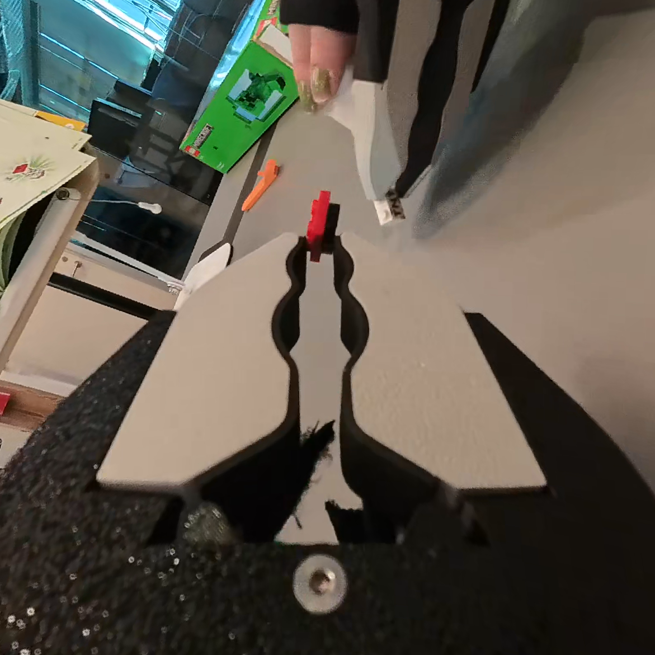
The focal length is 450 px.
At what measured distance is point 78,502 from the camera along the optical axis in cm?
6.4

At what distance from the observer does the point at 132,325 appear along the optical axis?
3.710 meters

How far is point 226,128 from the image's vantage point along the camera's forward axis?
0.550 meters

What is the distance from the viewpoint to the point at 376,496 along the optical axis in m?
0.078

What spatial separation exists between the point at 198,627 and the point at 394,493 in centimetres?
3.4

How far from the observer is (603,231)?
13.4cm

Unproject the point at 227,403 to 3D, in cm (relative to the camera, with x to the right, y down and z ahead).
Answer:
(-1.7, 1.2, 7.7)

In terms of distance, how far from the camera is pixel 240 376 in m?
0.081

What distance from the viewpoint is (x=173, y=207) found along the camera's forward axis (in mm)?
3825

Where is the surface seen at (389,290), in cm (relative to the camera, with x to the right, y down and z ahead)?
(1.4, -0.9, 10.2)

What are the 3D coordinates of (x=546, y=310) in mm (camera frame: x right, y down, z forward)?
(67, -7, 142)

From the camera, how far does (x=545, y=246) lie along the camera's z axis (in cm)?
15.0

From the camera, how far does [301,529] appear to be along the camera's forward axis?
0.208 metres
